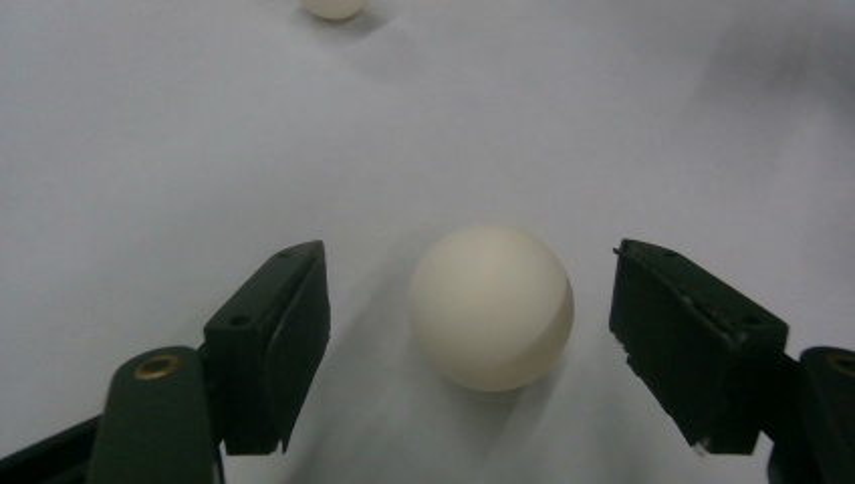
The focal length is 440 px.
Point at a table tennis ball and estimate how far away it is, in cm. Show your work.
Location: (491, 291)
Edges: (491, 226), (491, 390)
Size in the image = 390 - 226 = 164 px
Physical size ≈ 3.7 cm
Depth = focal length · physical size / size in the image = 440 · 3.7 / 164 = 9.9 cm
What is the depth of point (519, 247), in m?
0.10
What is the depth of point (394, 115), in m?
0.17
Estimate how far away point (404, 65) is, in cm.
19.3
